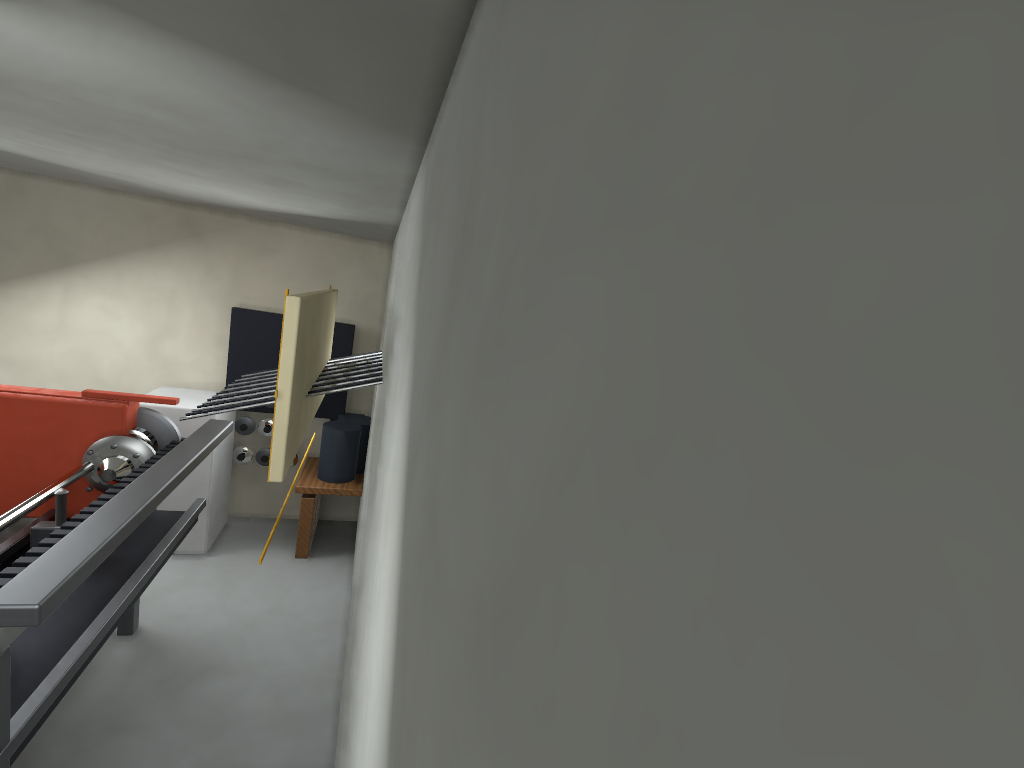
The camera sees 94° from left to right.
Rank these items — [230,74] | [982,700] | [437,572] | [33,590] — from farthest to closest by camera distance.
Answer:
[33,590]
[230,74]
[437,572]
[982,700]

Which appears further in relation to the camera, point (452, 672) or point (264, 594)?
point (264, 594)

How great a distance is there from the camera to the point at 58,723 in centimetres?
223.2

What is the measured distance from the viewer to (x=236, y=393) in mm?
2477

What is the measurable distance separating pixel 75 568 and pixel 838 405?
178.0 centimetres

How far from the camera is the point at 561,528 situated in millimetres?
159

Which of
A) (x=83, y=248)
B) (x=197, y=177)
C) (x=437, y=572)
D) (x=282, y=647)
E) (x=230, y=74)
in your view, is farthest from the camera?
(x=83, y=248)

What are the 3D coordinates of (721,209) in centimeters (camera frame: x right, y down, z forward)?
(4.4, -3.7, 10.2)

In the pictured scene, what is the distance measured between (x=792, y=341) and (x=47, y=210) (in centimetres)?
498.9

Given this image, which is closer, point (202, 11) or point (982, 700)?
point (982, 700)

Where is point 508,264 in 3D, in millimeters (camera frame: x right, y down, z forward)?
(-2, -67, 268)

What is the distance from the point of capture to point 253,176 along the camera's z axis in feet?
6.438

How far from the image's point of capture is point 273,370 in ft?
9.915

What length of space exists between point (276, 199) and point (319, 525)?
295.0 centimetres

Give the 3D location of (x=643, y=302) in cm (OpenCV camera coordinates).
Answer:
(3.5, -2.2, 12.7)

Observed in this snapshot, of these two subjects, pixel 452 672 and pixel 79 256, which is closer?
pixel 452 672

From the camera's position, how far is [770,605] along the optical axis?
0.079 metres

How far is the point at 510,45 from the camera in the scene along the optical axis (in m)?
0.337

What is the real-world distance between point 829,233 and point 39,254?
16.462 feet

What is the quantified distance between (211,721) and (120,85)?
273.5 centimetres

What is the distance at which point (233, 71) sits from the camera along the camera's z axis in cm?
88.1

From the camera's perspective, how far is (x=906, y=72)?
2.67 inches

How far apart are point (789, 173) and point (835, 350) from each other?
0.114ft
